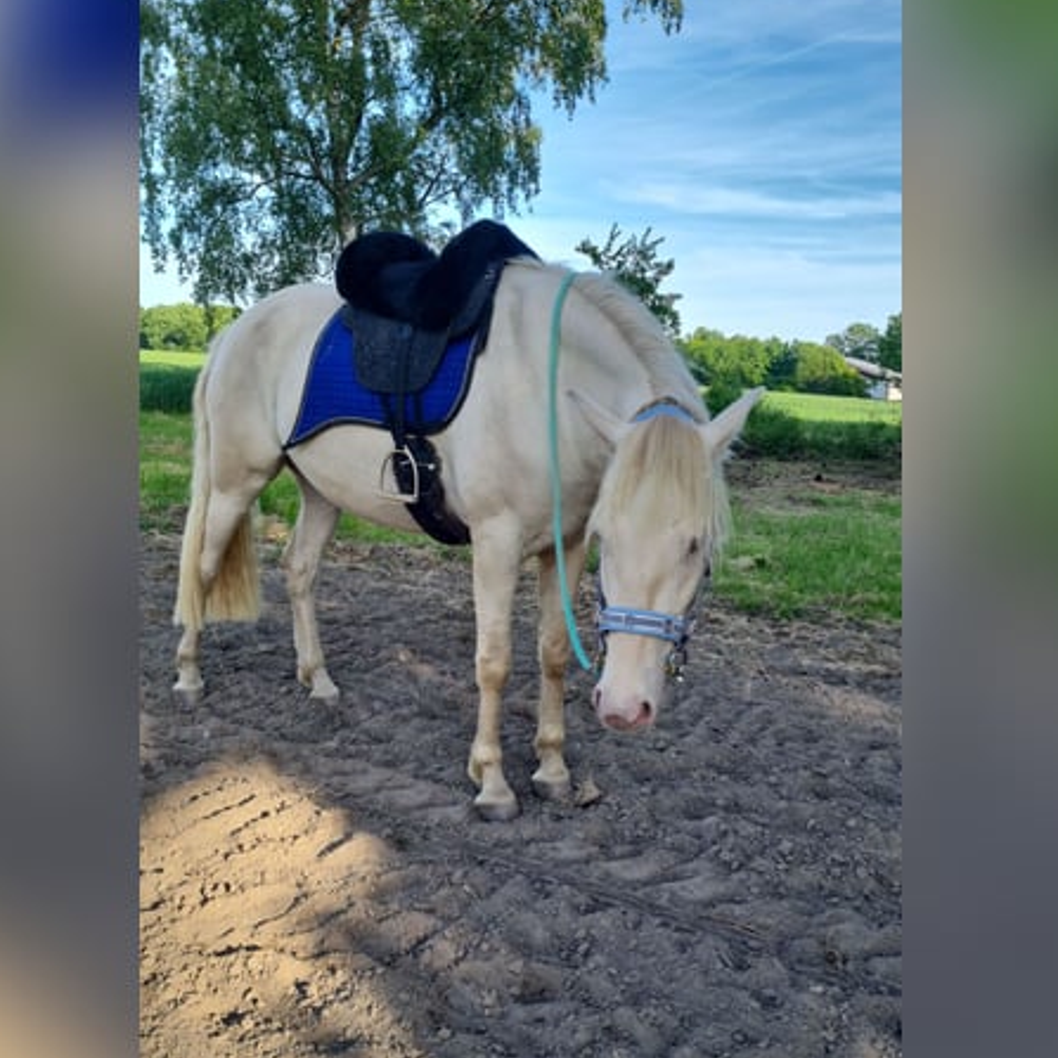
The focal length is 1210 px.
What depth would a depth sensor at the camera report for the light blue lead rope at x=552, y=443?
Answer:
around 3.01 m
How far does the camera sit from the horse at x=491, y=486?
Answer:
around 3.30 m
